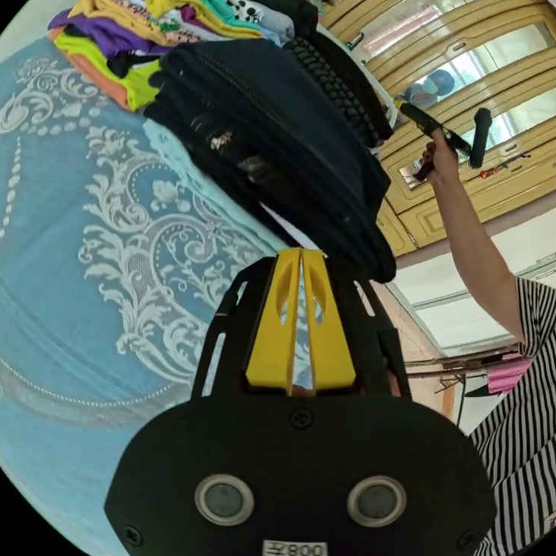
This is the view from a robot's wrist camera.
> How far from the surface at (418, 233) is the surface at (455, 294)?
96.3 centimeters
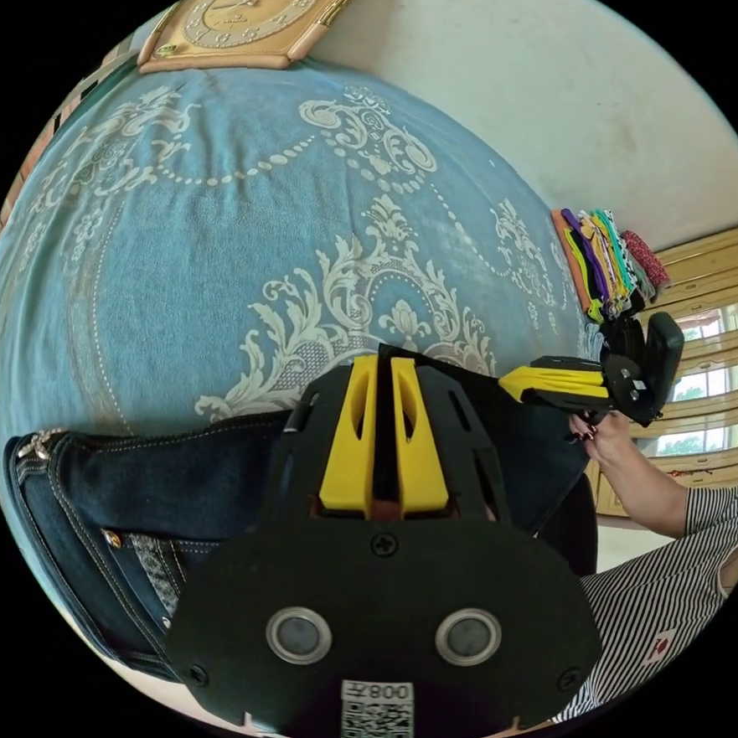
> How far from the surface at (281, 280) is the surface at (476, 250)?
39.1 centimeters
